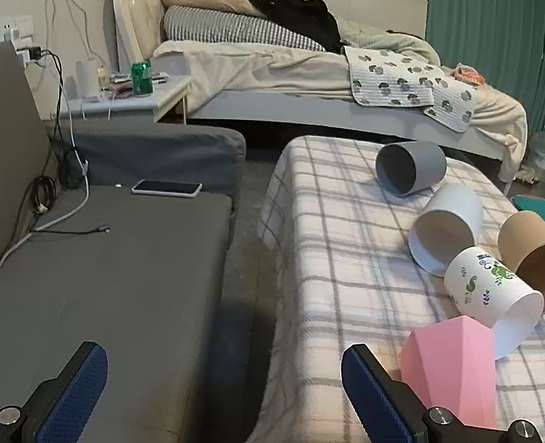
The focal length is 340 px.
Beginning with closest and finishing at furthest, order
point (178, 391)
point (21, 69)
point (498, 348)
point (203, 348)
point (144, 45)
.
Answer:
point (498, 348) → point (178, 391) → point (203, 348) → point (21, 69) → point (144, 45)

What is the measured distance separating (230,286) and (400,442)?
788mm

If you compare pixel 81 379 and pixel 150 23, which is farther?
pixel 150 23

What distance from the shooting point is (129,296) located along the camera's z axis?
0.50 m

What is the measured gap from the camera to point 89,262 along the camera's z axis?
21.80 inches

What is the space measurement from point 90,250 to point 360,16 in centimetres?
288.9

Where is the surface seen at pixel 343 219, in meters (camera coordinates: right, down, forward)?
(0.080, -0.004, 0.374)

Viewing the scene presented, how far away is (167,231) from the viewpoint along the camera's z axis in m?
0.65

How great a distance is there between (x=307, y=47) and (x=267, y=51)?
20.4 centimetres

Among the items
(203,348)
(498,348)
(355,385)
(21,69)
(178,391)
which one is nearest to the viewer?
(355,385)

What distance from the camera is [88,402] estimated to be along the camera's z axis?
80 millimetres

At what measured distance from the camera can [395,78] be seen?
1.38 m

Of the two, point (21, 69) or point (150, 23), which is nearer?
point (21, 69)

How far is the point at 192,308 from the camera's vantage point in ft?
1.66

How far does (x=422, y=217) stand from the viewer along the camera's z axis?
29.9 centimetres

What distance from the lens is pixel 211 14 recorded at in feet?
4.83

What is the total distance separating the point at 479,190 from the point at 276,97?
1.08 metres

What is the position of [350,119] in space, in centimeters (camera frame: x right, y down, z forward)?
(36.7, -46.9, 146.6)

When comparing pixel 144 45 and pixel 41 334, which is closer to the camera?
pixel 41 334

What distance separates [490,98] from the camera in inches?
55.01

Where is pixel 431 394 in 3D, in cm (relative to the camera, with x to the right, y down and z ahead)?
(9.1, 9.0, 15.1)

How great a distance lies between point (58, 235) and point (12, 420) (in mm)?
681

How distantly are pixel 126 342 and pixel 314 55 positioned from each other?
1.41 meters
